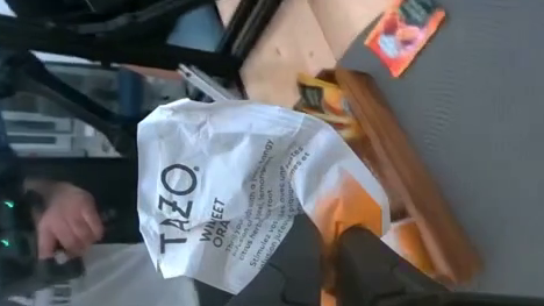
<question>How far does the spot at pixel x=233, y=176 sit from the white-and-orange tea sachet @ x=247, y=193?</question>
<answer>7 mm</answer>
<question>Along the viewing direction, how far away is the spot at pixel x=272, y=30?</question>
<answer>599 mm</answer>
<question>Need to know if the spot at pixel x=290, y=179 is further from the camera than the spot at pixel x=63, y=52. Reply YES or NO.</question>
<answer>NO</answer>
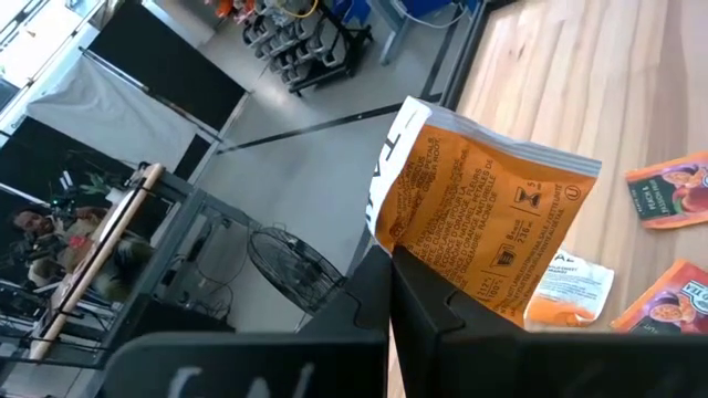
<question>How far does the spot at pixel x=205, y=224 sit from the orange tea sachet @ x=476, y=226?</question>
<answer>3279 mm</answer>
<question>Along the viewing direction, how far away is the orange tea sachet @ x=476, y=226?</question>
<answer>107 mm</answer>
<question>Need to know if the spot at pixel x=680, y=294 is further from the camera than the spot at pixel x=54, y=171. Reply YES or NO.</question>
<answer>NO</answer>
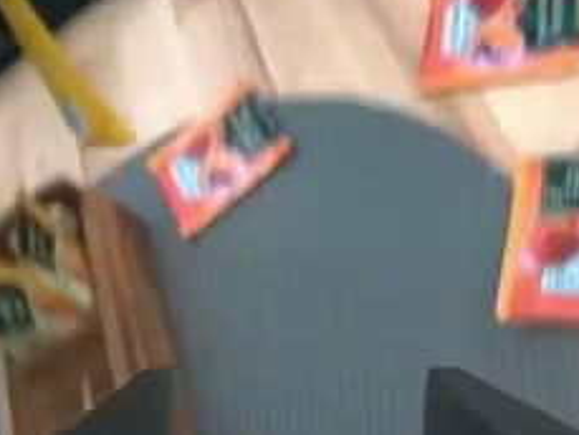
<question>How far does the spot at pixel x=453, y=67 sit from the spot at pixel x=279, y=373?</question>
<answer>170 mm</answer>
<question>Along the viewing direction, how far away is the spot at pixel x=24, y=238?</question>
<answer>405 mm</answer>
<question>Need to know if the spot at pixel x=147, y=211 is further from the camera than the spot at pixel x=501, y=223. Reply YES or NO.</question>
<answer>YES</answer>
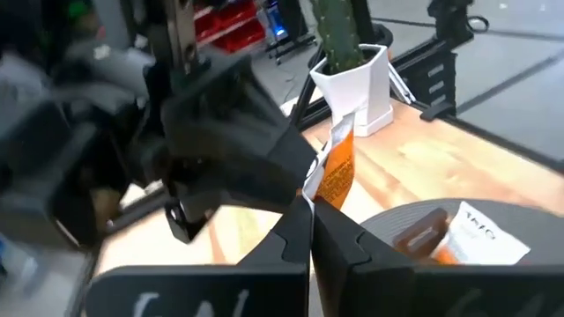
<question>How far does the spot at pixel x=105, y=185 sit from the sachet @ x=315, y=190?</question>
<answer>105 mm</answer>
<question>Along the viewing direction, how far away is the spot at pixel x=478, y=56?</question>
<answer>2190 mm</answer>
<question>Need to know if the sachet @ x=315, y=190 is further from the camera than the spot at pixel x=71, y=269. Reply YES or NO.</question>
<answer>NO</answer>
